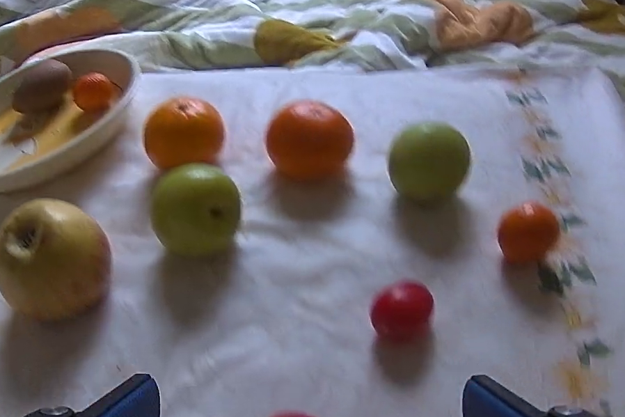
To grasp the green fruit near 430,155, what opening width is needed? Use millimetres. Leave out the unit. 50
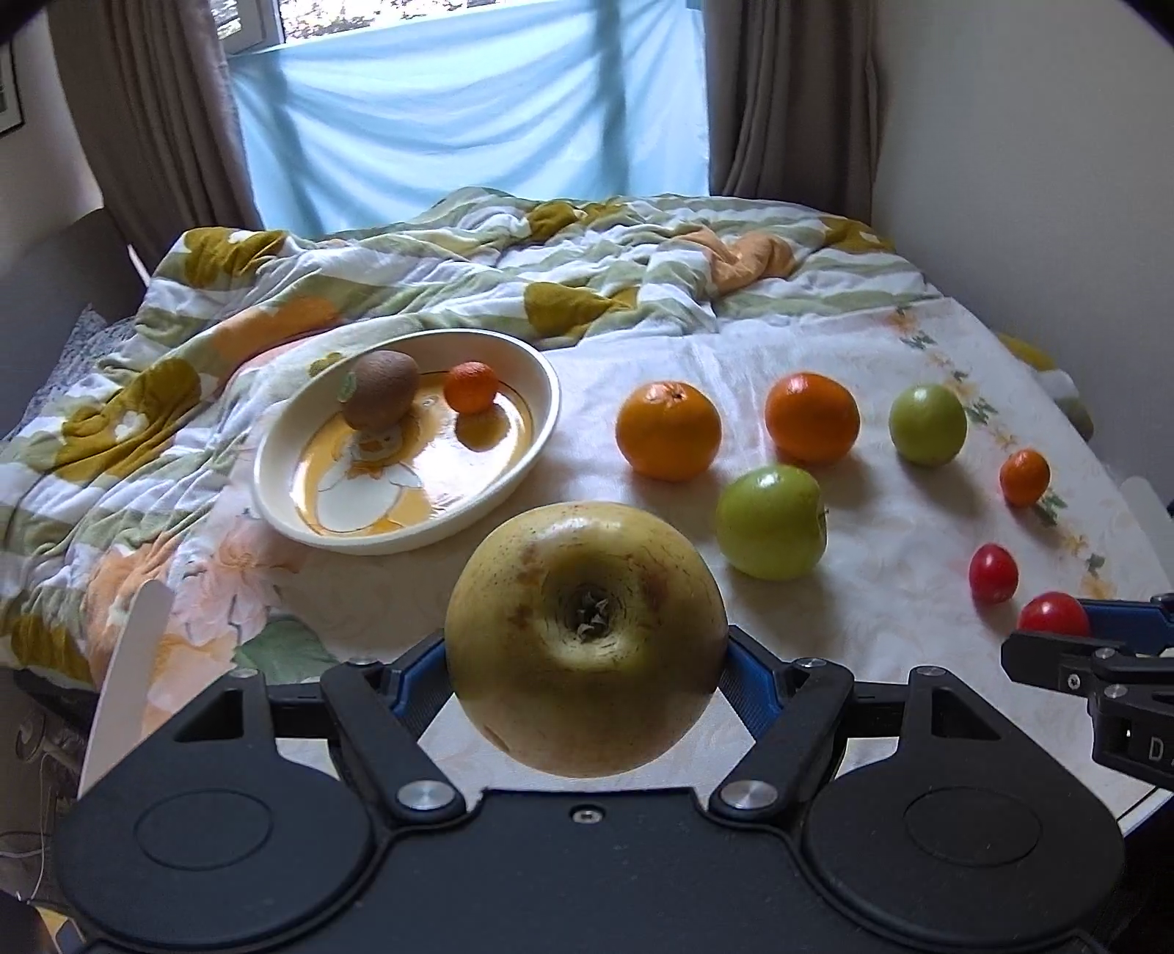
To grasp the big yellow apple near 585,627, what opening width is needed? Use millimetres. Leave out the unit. 61
